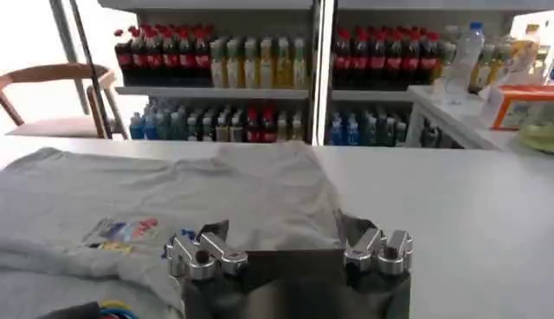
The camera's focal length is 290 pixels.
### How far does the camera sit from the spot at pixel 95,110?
140.2cm

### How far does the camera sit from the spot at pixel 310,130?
124.6cm

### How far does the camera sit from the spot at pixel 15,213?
38.0cm

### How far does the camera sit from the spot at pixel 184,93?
128.2cm

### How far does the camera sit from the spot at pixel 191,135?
138.1cm

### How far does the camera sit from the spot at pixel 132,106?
191.2cm

